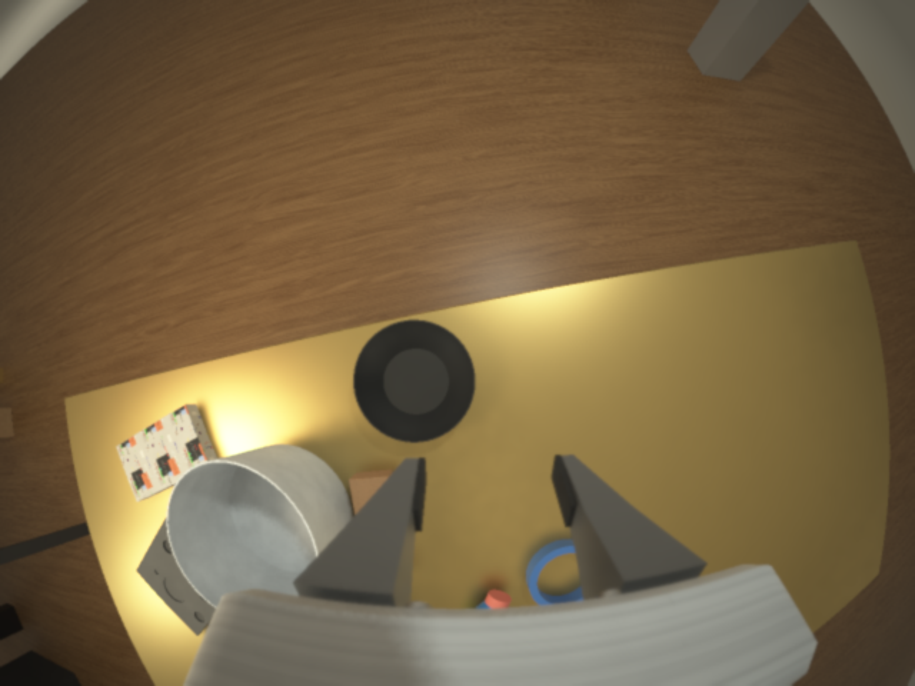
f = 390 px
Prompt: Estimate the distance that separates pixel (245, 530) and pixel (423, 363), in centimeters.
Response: 33.6

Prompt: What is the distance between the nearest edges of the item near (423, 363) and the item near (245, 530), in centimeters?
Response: 8.4

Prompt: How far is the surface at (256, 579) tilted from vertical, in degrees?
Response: 0

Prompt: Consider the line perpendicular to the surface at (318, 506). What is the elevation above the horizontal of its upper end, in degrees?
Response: 0

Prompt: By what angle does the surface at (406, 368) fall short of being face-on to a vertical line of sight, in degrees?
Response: 0

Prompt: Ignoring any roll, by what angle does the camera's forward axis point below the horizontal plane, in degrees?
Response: 83

